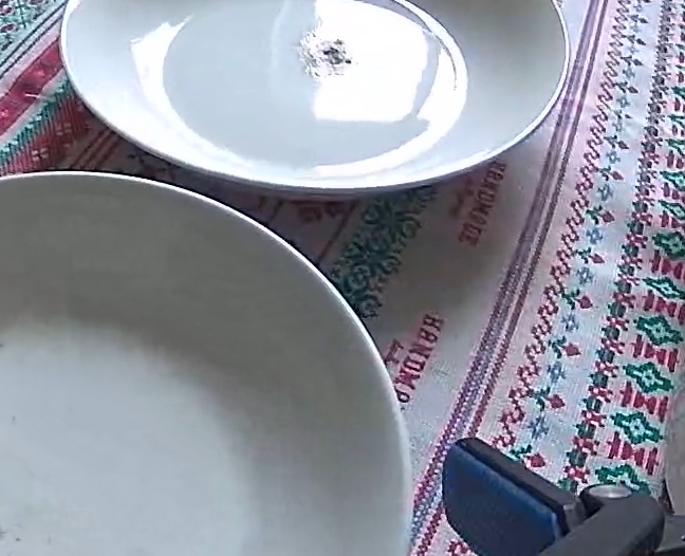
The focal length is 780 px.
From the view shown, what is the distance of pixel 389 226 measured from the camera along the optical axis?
0.251 metres

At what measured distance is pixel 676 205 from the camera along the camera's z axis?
265mm

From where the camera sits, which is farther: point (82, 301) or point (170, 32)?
point (170, 32)

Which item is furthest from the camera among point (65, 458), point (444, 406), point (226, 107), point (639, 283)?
point (226, 107)

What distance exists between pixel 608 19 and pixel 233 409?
9.90 inches

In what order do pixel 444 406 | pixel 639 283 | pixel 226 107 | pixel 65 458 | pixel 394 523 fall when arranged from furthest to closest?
pixel 226 107 → pixel 639 283 → pixel 444 406 → pixel 65 458 → pixel 394 523

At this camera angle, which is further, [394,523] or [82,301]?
[82,301]

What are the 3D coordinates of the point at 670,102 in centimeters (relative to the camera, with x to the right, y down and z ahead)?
(13.7, -7.0, 29.9)

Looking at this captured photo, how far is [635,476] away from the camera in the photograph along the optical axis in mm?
203

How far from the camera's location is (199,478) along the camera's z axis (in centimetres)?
19.1

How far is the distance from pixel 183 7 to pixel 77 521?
0.691 ft

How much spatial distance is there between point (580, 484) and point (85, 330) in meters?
0.144

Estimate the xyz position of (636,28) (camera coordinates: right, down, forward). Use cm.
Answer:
(13.8, -11.1, 33.0)

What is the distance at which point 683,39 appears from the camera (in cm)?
32.8

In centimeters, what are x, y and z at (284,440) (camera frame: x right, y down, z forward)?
(-1.3, 3.9, 18.7)

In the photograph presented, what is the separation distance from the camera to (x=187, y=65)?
0.944 feet

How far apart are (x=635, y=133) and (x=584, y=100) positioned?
24 mm

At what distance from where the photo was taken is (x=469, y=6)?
0.992 feet

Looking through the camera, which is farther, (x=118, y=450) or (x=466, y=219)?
(x=466, y=219)

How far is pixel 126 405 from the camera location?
0.203 meters

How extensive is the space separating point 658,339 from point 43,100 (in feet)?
0.766

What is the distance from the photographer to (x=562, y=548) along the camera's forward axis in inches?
3.29

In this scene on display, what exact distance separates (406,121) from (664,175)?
99mm
